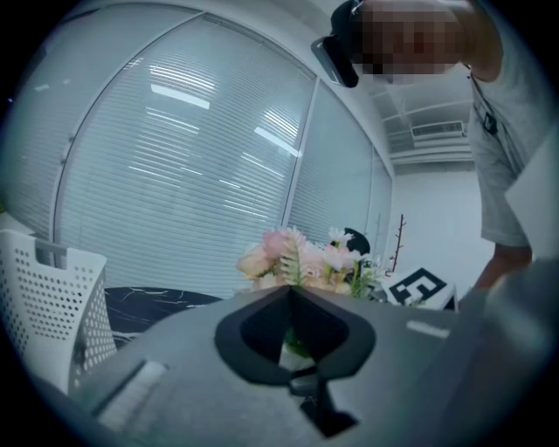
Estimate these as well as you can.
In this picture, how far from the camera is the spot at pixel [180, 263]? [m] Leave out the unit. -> 0.465
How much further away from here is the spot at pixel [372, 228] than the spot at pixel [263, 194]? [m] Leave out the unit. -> 0.891
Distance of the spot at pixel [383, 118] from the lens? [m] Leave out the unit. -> 1.781
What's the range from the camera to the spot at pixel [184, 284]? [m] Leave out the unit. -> 0.477
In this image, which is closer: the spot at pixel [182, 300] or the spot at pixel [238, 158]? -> spot at pixel [182, 300]
